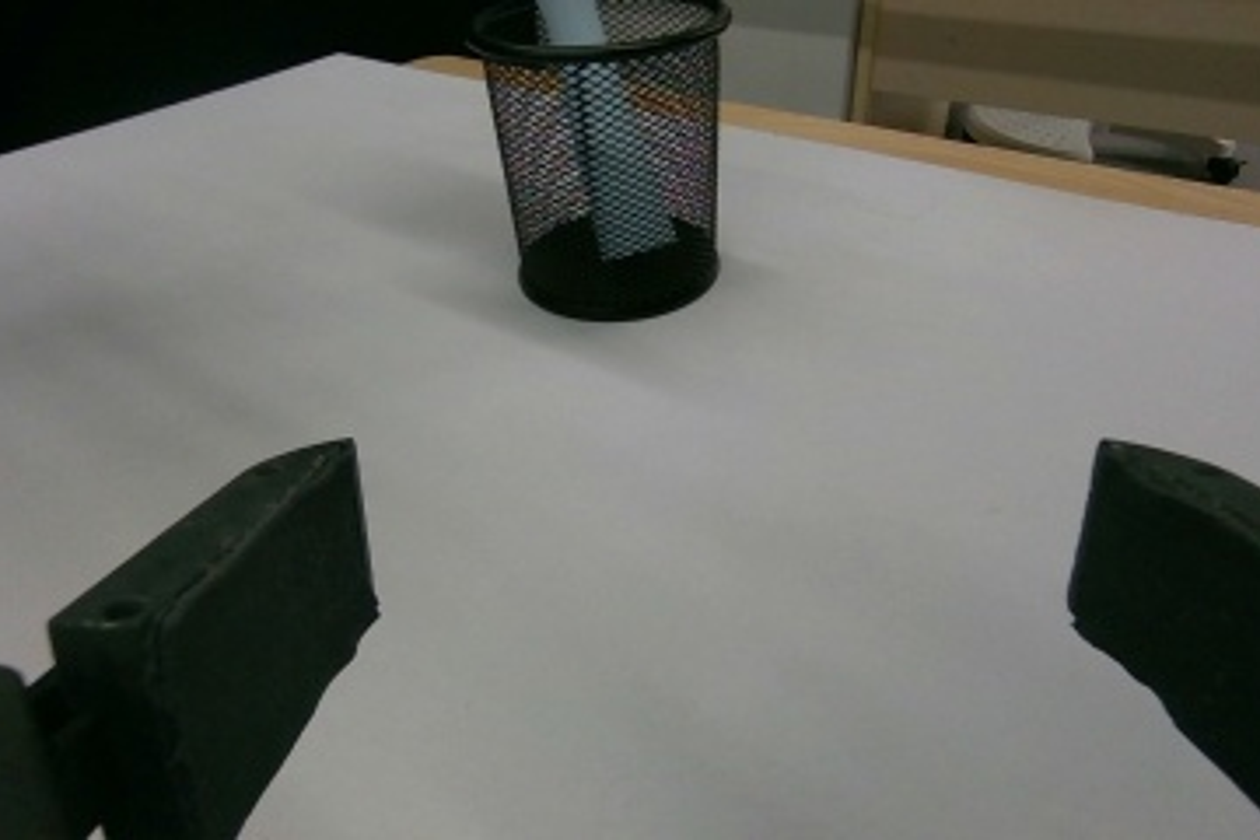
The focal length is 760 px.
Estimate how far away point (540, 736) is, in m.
0.163
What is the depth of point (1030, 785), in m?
0.150
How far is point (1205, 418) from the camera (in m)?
0.231
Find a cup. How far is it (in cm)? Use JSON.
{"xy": [621, 194], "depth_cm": 26.0}
